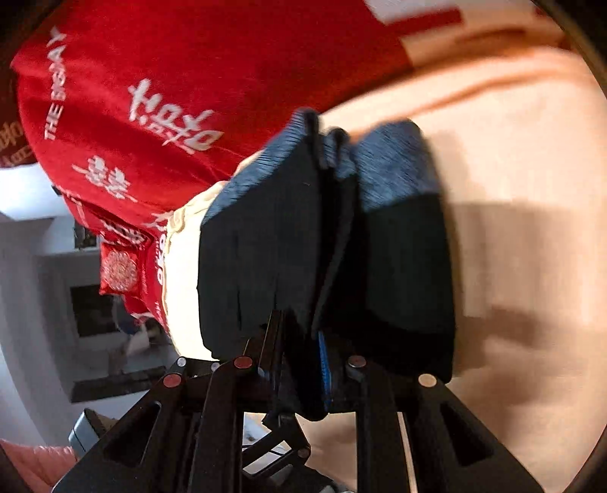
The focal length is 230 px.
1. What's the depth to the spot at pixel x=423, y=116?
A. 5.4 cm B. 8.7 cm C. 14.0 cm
C. 14.0 cm
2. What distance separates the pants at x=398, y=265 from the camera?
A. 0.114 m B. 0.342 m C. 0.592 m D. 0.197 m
A. 0.114 m
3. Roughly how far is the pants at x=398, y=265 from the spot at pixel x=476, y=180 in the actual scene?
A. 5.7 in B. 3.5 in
B. 3.5 in
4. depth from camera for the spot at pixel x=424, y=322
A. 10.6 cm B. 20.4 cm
A. 10.6 cm
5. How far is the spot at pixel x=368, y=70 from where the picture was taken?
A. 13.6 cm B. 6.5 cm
A. 13.6 cm
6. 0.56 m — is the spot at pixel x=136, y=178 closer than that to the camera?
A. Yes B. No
A. Yes
